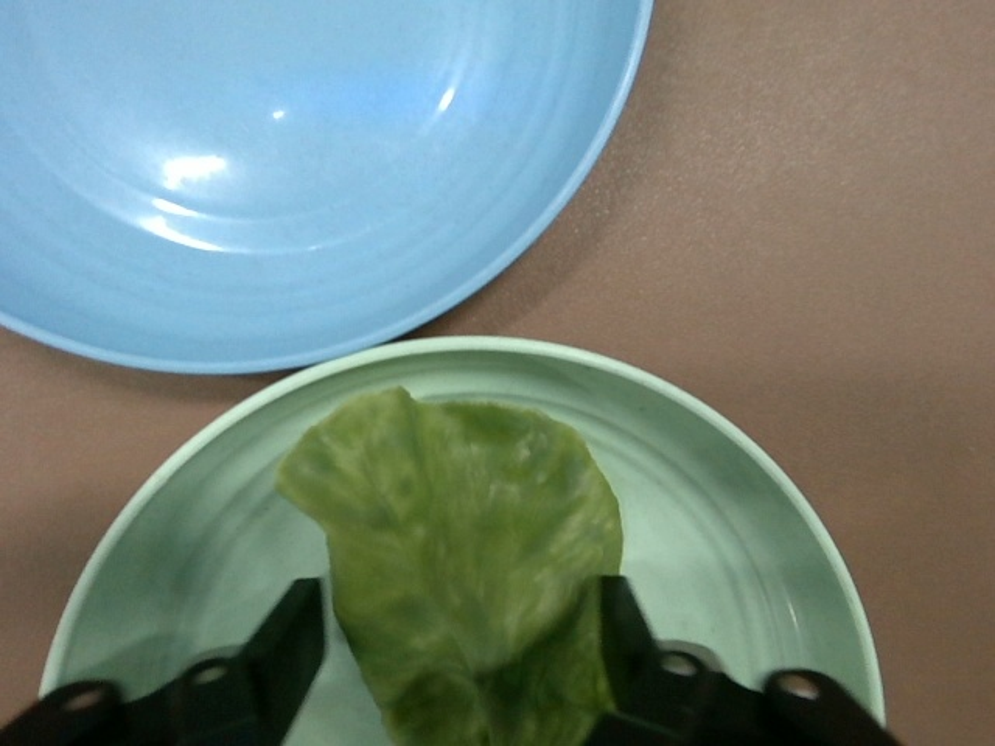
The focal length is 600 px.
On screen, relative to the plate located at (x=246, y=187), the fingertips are lower.
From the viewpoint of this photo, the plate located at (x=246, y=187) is 15.2 cm away.
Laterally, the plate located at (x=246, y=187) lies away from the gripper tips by 5.4 cm to the left.
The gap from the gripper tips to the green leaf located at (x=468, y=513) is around 3.6 cm.
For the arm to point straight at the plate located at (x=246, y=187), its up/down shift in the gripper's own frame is 10.8 cm up.
